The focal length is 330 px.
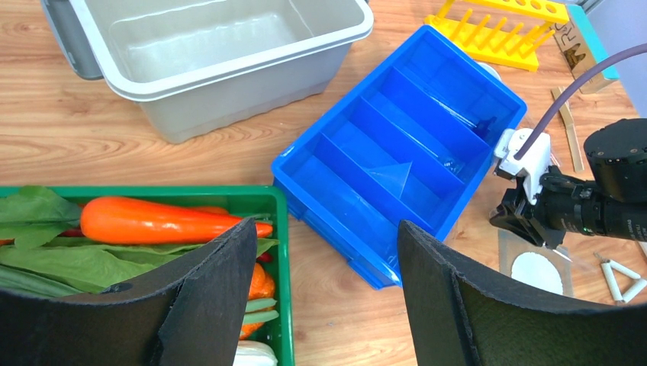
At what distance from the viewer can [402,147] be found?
1.498 feet

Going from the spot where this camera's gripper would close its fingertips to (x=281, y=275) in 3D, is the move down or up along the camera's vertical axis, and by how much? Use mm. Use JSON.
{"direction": "down", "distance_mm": 74}

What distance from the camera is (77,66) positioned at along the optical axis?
29.6cm

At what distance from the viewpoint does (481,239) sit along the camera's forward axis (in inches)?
18.89

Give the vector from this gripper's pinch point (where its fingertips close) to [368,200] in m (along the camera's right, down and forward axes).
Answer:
(0.054, 0.001, 0.293)

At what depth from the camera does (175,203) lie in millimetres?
352

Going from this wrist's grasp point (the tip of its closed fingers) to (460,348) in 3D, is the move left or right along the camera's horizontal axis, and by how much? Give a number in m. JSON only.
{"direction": "right", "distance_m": 0.033}

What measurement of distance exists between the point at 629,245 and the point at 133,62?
0.816m

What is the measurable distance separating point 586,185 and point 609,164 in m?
0.081

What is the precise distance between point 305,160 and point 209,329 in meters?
0.363

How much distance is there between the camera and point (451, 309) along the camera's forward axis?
0.085m

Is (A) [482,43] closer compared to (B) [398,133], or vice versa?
(B) [398,133]

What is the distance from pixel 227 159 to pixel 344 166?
154 millimetres

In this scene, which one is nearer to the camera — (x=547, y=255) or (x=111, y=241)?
(x=111, y=241)

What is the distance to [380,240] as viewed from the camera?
43.5 cm

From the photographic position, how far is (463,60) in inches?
19.21

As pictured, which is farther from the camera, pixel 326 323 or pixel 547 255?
pixel 547 255

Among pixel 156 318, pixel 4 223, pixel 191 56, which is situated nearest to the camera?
pixel 156 318

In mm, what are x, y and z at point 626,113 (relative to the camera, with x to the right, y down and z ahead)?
(609, -148, 668)

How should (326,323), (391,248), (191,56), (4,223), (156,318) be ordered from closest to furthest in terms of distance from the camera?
(156,318)
(4,223)
(326,323)
(391,248)
(191,56)

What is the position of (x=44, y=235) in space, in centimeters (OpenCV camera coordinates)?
(-24.3, 4.3, 27.7)

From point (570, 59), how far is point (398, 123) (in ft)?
1.483

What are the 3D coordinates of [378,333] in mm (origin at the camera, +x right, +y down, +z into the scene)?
(59, 179, 398)

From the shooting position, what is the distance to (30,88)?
0.405 meters

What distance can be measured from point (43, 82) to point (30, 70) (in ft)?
0.077

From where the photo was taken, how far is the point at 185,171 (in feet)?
1.359

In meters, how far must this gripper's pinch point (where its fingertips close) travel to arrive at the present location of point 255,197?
0.233
